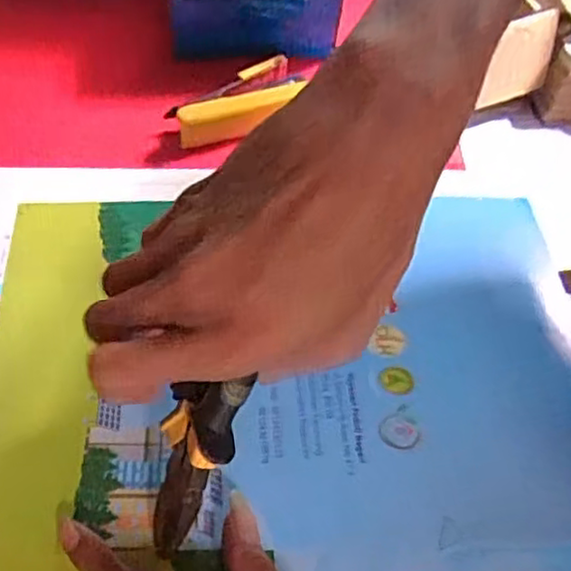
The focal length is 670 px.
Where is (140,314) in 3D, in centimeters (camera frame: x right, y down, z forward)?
(-5.3, 1.2, 23.9)

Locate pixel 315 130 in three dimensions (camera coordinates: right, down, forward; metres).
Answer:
(0.008, -0.048, 0.234)

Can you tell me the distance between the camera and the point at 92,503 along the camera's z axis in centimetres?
28.3

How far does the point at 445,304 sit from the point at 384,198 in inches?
6.23

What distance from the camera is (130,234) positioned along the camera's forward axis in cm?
39.4

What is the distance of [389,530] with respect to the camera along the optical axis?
0.287m

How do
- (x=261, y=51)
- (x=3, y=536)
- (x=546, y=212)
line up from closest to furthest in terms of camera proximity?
(x=3, y=536) < (x=261, y=51) < (x=546, y=212)

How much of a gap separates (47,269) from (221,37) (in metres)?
0.221

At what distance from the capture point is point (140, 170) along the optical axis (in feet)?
1.404

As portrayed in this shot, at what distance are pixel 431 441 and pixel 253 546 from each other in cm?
10.4

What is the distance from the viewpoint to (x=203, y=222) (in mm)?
235

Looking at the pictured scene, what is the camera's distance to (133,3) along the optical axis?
56.8 cm

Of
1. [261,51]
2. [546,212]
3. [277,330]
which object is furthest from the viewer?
[546,212]

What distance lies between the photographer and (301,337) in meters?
0.237

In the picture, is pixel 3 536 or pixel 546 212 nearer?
pixel 3 536

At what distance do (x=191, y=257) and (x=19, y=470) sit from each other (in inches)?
5.76

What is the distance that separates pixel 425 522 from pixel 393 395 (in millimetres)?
67

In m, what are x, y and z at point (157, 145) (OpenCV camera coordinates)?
(-0.086, -0.088, 0.450)

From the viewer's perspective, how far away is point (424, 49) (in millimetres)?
252

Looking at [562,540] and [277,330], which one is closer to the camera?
[277,330]

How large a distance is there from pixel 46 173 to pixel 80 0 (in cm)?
21.5

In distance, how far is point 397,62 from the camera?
0.245 metres
